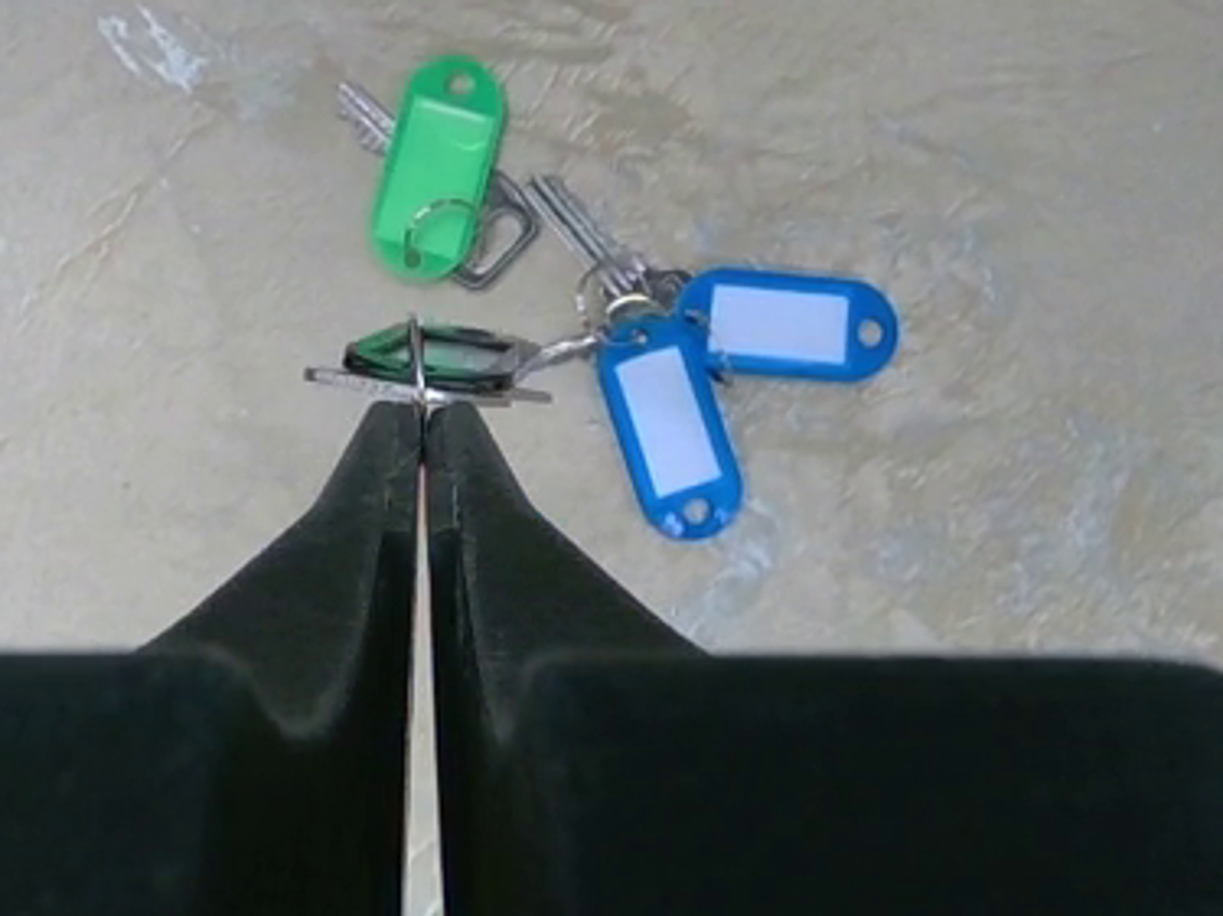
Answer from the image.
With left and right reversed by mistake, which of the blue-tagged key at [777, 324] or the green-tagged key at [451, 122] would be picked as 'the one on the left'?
The blue-tagged key.
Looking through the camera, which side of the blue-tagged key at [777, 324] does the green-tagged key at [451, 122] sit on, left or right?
Left.
